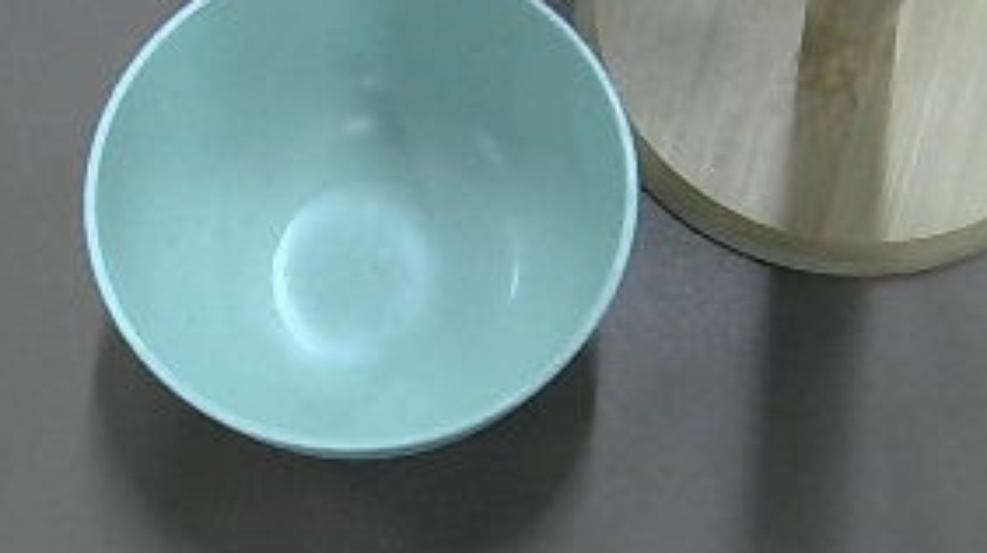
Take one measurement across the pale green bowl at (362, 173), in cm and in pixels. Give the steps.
Physical size ≈ 13.2 cm
Edge pixels: (85, 199), (635, 199)
Apparent size = 635 − 85 = 550 px
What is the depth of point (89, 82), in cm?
46.4
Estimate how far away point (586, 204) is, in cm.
39.8
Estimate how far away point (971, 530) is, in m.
0.414
